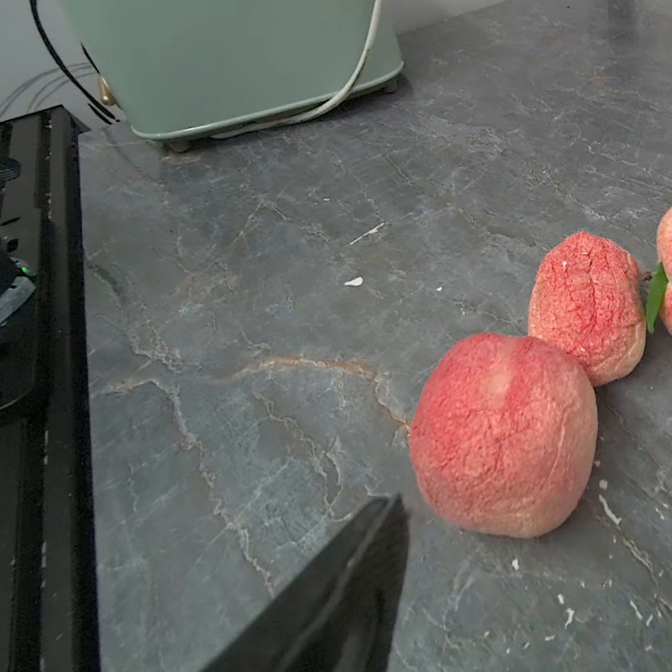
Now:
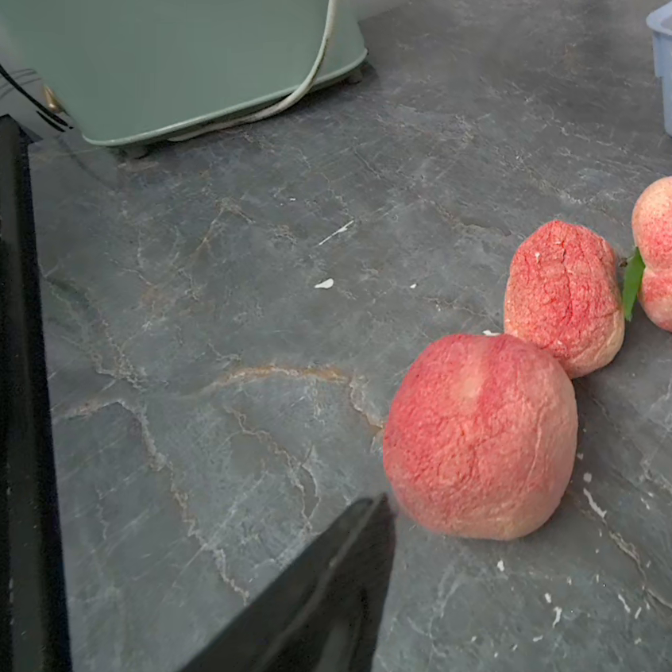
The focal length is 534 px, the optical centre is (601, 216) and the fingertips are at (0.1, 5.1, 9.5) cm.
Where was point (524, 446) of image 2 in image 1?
[548, 444]
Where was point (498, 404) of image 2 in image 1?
[525, 401]
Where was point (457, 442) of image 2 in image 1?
[485, 434]
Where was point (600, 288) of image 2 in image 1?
[623, 300]
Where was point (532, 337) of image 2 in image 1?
[557, 342]
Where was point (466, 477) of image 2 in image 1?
[491, 470]
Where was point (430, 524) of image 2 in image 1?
[452, 516]
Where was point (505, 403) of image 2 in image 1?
[531, 401]
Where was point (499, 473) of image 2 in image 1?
[522, 468]
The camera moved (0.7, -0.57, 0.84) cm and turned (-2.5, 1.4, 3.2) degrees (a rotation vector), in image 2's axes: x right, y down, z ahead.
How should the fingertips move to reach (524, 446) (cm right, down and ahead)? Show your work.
Same point in image 1: (548, 444)
Lens distortion: small
With the camera's turn undone = (548, 444) rotated by (2.5, -1.4, -3.2) degrees = (548, 420)
Shift in y = 420 - 446 = -26 px
Pixels from centre = 420 - 216 = 204 px
Depth = (focal length * move down - pixels from centre * move ahead) / shift = (534 * (-0.57) - 204 * 0.84) / (-26) = (-304.38 - 171.36) / (-26) = -475.74 / (-26) = 18.3 cm
Right of the camera ~ -2.6 cm
Down from the camera ~ 7.3 cm
From the fingertips = (right, down, depth) - fingertips = (-2.6, 7.3, 18.3) - (0.1, 5.1, 9.5) = (-2.7, 2.2, 8.8) cm
Would the fingertips close on that exact spot? no
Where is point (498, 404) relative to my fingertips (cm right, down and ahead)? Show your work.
Same point in image 1: (525, 401)
Lens distortion: small
With the camera's turn undone = (525, 401) rotated by (2.5, -1.4, -3.2) degrees = (523, 380)
Shift in x = 523 - 498 = 25 px
Pixels from centre = 523 - 601 = -78 px
Depth = (focal length * move right - pixels from centre * move ahead) / shift = (534 * 0.7 - (-78) * 0.84) / 25 = (373.8 - (-65.52)) / 25 = 439.32 / 25 = 17.6 cm
Right of the camera ~ -3.4 cm
Down from the camera ~ 5.8 cm
From the fingertips = (right, down, depth) - fingertips = (-3.4, 5.8, 17.6) - (0.1, 5.1, 9.5) = (-3.5, 0.7, 8.1) cm
Would the fingertips close on that exact spot? no
